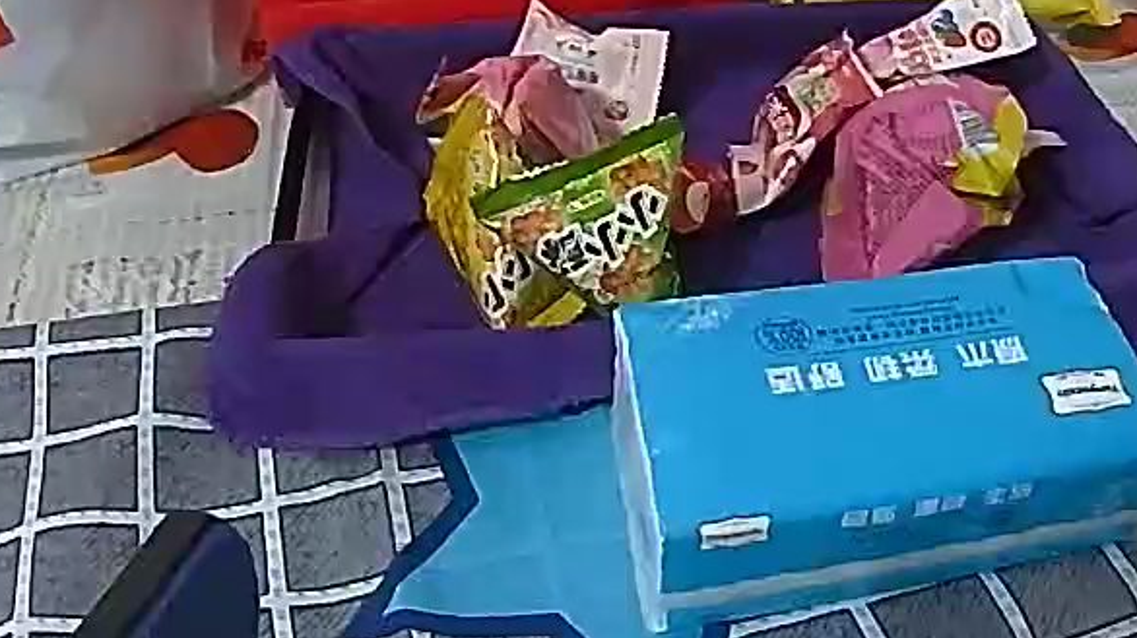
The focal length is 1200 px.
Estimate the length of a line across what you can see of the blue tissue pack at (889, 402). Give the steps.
Physical size ≈ 9.1 cm
Opposite edges: (871, 281), (917, 580)
Size in pixels = sqrt((917 - 871)^2 + (580 - 281)^2) = 303 px
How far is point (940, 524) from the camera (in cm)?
32.2
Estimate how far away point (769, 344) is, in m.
0.344
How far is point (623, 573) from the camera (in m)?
0.350
